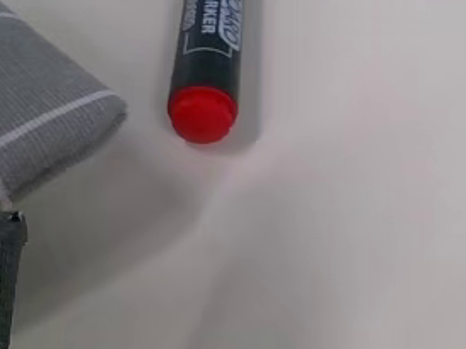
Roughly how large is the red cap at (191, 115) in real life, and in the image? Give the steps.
Physical size ≈ 1.7 cm
Opposite edges: (168, 115), (236, 115)
Apparent size = 236 − 168 = 68 px
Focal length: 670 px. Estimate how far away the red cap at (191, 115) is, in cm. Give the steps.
Depth = focal length × physical size / apparent size = 670 × 1.7 / 68 = 16.8 cm
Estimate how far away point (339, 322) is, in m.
0.154
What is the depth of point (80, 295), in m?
0.151
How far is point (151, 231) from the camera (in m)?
0.164
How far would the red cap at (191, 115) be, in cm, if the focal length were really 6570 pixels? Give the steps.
Depth = focal length × physical size / apparent size = 6570 × 1.7 / 68 = 164.2 cm
